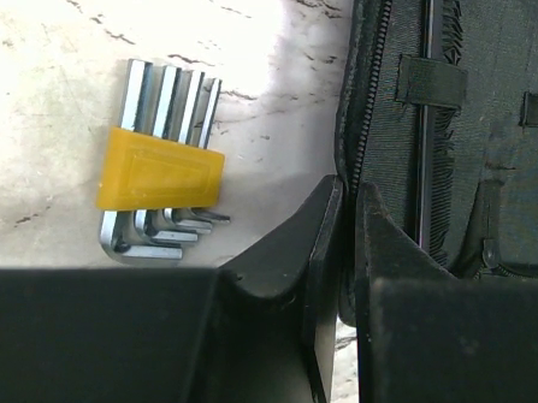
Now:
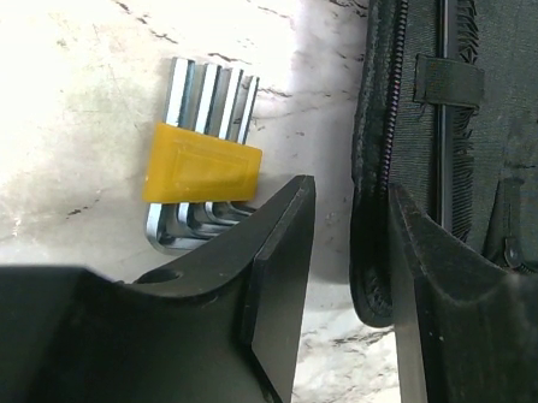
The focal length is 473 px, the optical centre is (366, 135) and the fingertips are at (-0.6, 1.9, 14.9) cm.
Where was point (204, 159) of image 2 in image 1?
[162, 164]
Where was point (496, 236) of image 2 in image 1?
[475, 236]
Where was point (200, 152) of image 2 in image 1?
[158, 157]
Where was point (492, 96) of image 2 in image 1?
[475, 98]
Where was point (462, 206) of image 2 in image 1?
[441, 206]
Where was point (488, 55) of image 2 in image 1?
[471, 57]
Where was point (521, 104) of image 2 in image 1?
[504, 105]
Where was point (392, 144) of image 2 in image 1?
[368, 145]
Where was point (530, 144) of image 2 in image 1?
[511, 146]
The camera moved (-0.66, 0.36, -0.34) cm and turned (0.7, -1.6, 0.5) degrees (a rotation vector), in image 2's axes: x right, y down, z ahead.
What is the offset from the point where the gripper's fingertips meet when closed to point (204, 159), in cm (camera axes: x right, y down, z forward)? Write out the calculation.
Match in image 1: (162, 164)
Lens distortion: small
Without the rotation = (162, 164) rotated by (-0.7, 1.6, -0.5) degrees = (178, 171)
Parallax in x = 178 − 204 = -26 px
Pixels from centre = 178 − 366 = -188 px
Depth = (focal length × move right − pixels from centre × move ahead) / parallax = (473 × (-0.66) − (-188) × (-0.34)) / (-26) = (-312.18 − 63.92) / (-26) = -376.1 / (-26) = 14.5 cm
Right of the camera = (x − centre x) × depth / focal length = (204 − 366) × 14.5 / 473 = -5.0 cm
Down from the camera = (y − centre y) × depth / focal length = (159 − 135) × 14.5 / 473 = 0.7 cm
Offset = (right, down, depth) − fingertips = (-5.0, 0.7, 14.5) − (-0.6, 1.9, 14.9) = (-4.4, -1.2, -0.4) cm
Between the fingers? maybe
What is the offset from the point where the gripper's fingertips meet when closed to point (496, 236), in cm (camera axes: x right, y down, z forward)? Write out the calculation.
Match in image 1: (475, 236)
Lens distortion: small
Without the rotation = (475, 236) rotated by (-0.7, 1.6, -0.5) degrees = (490, 242)
Parallax in x = 490 − 496 = -6 px, too small to triangulate
Depth by eye ≈ 19.7 cm
Right of the camera = (x − centre x) × depth / focal length = (496 − 366) × 19.7 / 473 = 5.4 cm
Down from the camera = (y − centre y) × depth / focal length = (236 − 135) × 19.7 / 473 = 4.2 cm
Offset = (right, down, depth) − fingertips = (5.4, 4.2, 19.7) − (-0.6, 1.9, 14.9) = (6.0, 2.3, 4.8) cm
Between the fingers? no
